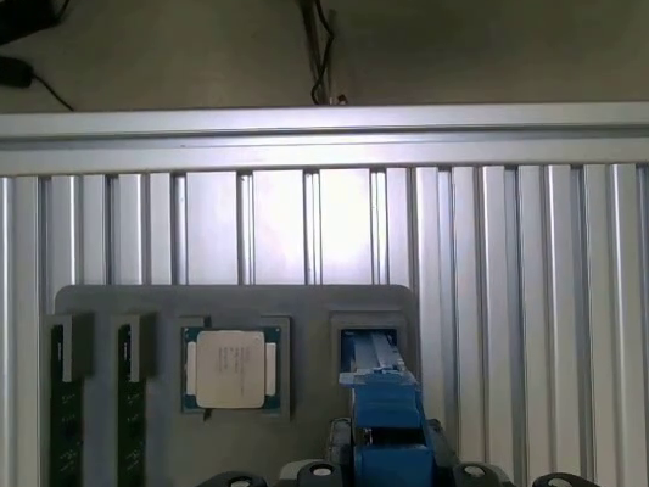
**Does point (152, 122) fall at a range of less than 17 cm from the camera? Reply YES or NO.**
NO.

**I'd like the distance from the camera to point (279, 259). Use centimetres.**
Point (279, 259) sits about 28.5 cm away.

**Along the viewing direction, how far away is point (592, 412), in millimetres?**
About 274 mm.

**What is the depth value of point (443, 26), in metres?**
Roughly 1.130 m from the viewpoint.

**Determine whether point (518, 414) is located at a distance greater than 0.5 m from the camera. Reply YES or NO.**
NO.

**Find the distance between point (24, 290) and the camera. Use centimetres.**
Around 29.0 cm.

